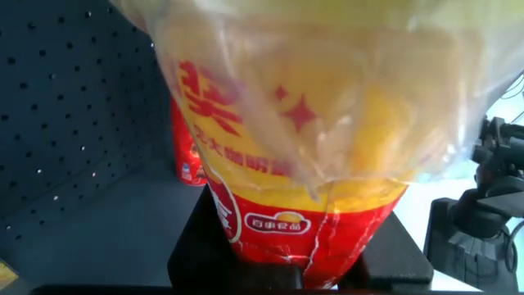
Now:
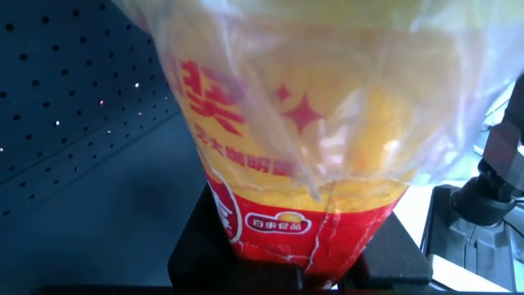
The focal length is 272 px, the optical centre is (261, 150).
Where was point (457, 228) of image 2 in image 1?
[455, 241]
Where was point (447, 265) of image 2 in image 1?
[445, 279]
